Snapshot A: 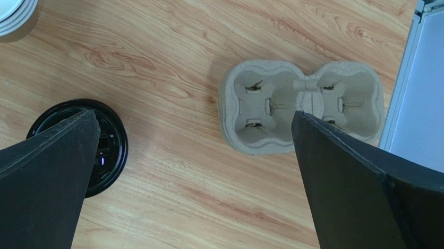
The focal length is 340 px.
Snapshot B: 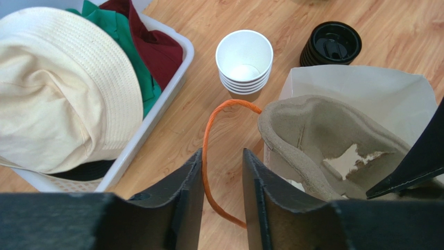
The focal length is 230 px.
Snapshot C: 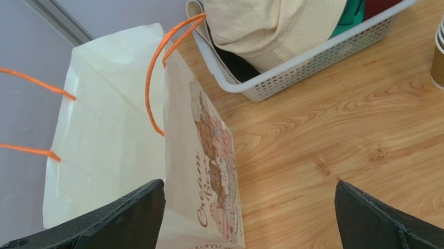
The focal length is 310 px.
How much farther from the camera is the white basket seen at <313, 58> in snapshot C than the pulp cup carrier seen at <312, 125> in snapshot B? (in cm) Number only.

30.9

